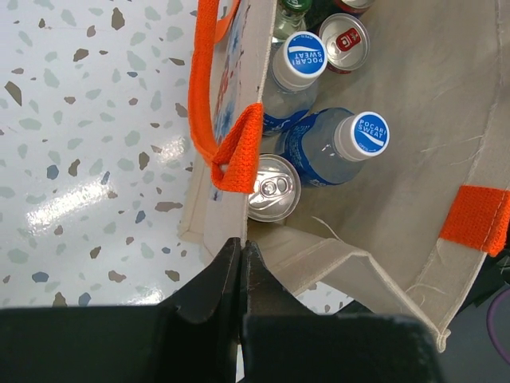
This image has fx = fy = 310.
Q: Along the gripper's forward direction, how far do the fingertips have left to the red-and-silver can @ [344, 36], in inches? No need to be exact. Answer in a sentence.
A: Along where the gripper points, the separation between its tips and the red-and-silver can @ [344, 36] is 8 inches.
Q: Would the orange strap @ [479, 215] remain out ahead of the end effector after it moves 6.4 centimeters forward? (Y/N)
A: N
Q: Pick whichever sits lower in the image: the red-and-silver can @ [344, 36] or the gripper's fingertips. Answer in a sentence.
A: In the image, the gripper's fingertips appear lower than the red-and-silver can @ [344, 36].
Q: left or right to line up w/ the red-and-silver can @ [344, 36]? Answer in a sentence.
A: Aligning the TCP with the red-and-silver can @ [344, 36] requires a shift to the right.
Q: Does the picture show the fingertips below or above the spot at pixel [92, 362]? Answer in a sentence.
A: In the picture, the fingertips are above the spot at pixel [92, 362].
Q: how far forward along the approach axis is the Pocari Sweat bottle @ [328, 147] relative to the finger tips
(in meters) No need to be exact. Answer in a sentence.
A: To be level with the Pocari Sweat bottle @ [328, 147], the gripper must still advance 0.10 meters.
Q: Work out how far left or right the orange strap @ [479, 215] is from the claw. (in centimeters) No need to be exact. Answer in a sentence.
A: The sideways correction needed to align the end effector with the orange strap @ [479, 215] is 14 centimeters to the right.
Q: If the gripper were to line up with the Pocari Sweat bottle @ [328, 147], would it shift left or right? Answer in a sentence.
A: To center on the Pocari Sweat bottle @ [328, 147], the arm must translate right.
